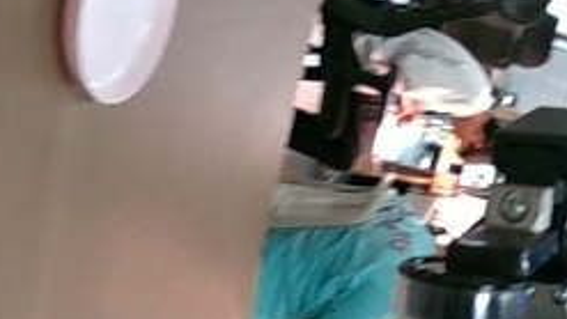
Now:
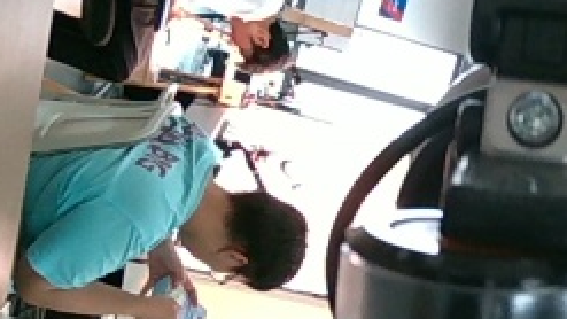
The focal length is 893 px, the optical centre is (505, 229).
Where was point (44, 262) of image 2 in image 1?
out of view
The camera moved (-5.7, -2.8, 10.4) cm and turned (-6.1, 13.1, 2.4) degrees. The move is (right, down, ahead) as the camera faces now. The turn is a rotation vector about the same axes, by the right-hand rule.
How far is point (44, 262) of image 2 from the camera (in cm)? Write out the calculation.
Match in image 1: out of view, so can't triangulate
Depth ≈ 166.3 cm
